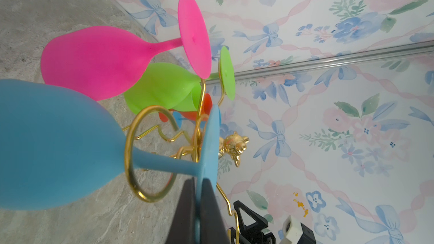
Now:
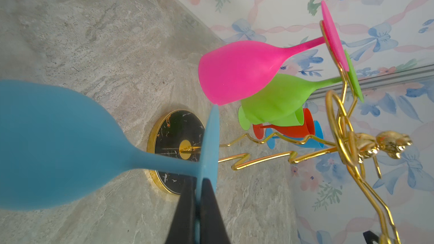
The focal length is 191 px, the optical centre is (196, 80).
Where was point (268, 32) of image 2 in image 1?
hidden
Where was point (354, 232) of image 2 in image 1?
[237, 193]
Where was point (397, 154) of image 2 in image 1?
[236, 155]
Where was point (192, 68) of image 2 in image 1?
hidden
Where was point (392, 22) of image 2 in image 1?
[279, 23]
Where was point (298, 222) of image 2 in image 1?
hidden
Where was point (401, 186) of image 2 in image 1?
[271, 154]
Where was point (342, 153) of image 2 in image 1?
[194, 156]
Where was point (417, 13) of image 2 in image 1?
[295, 19]
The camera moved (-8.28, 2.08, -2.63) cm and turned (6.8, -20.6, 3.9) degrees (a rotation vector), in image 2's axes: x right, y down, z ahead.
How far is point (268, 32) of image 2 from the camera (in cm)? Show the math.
Match in image 1: hidden, so can't triangulate
Depth by eye ≈ 62.5 cm
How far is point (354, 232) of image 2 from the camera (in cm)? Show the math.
Match in image 1: (237, 193)
Lens distortion: small, but non-square pixels can throw off triangulation
Depth by eye ≈ 65.9 cm
